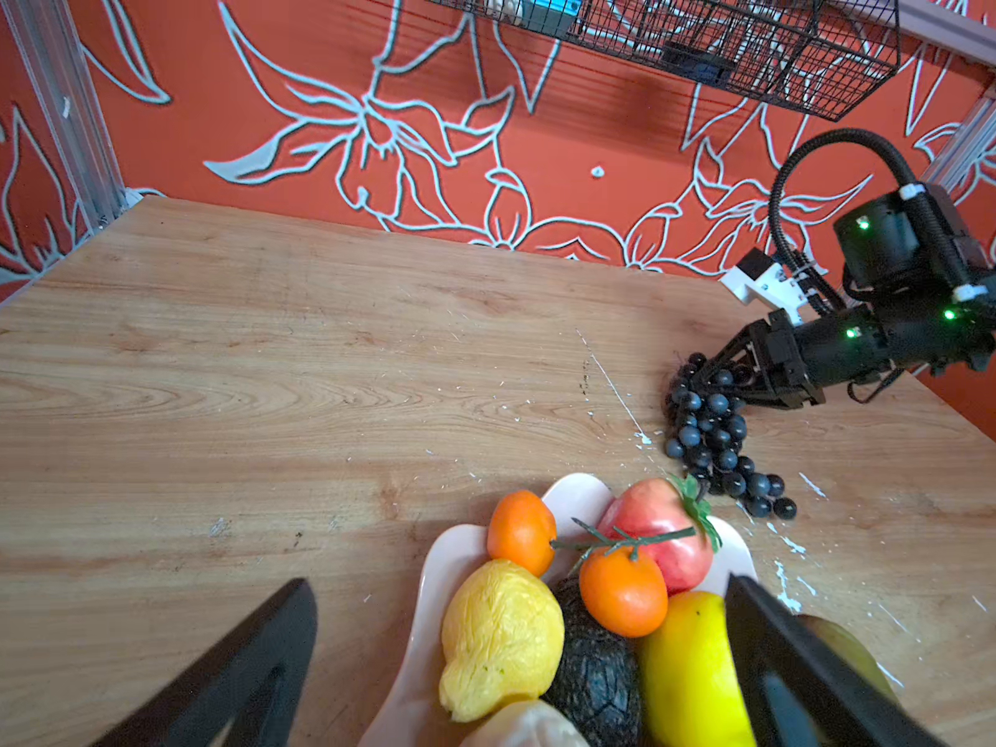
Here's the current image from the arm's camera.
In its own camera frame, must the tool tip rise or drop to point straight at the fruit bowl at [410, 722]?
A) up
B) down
B

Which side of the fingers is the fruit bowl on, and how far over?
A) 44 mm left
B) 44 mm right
A

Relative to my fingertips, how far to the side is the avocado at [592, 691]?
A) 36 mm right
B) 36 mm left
A

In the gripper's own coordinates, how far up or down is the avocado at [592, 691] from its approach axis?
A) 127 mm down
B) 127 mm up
A

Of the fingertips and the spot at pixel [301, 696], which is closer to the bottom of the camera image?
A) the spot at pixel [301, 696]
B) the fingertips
A

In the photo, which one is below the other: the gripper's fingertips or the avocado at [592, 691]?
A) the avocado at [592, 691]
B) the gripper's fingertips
A

